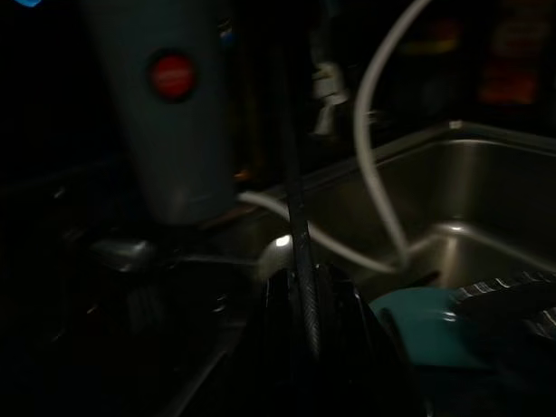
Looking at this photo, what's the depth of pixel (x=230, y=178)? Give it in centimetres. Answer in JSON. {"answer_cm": 41.3}
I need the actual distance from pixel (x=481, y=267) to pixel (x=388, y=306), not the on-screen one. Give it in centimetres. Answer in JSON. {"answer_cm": 24.9}
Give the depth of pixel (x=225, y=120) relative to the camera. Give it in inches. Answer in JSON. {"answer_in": 15.0}
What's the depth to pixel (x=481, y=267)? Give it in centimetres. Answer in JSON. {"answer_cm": 59.2}
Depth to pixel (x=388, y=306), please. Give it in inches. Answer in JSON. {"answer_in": 17.5}
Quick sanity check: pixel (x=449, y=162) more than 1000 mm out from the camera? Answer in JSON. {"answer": false}
